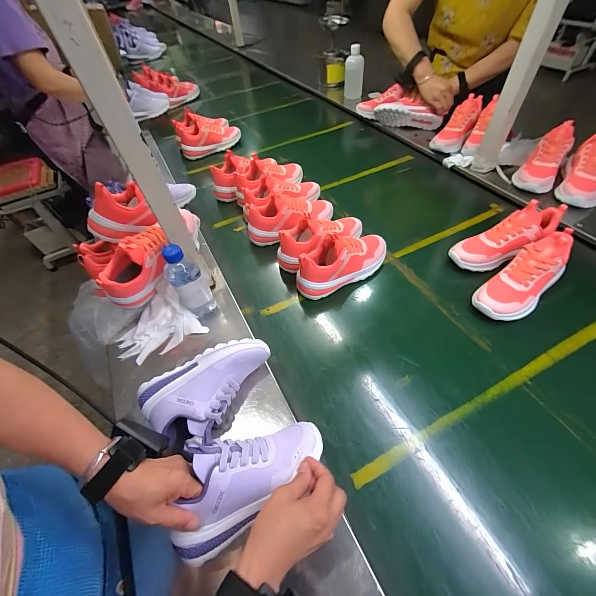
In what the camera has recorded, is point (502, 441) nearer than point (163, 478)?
No

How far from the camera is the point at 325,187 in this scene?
886 mm

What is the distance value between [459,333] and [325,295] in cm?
27.1

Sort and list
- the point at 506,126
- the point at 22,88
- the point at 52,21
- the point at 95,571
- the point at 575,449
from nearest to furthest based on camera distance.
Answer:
the point at 52,21
the point at 95,571
the point at 575,449
the point at 506,126
the point at 22,88

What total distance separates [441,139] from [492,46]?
29.4cm

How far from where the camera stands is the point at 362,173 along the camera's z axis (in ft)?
3.05

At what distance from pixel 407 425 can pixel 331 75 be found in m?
1.45

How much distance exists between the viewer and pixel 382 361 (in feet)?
1.78

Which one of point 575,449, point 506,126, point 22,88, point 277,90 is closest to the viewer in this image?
point 575,449

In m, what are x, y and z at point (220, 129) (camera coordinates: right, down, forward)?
(-0.284, -0.618, 1.060)

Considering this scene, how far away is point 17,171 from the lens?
145.8 cm

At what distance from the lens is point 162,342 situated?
570 mm

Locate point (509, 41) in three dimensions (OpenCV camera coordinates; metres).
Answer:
(0.608, -0.738, 0.830)

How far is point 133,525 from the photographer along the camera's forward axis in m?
0.43

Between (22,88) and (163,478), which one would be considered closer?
(163,478)

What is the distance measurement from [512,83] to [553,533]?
0.90 m

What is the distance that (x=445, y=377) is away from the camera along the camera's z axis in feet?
1.67

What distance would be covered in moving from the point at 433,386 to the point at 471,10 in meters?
1.06

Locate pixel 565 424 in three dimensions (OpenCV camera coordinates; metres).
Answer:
(0.419, 0.197, 0.452)

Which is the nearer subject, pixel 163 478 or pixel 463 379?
pixel 163 478

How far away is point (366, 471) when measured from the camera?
1.420ft

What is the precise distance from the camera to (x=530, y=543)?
370 mm

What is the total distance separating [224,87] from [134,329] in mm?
1465
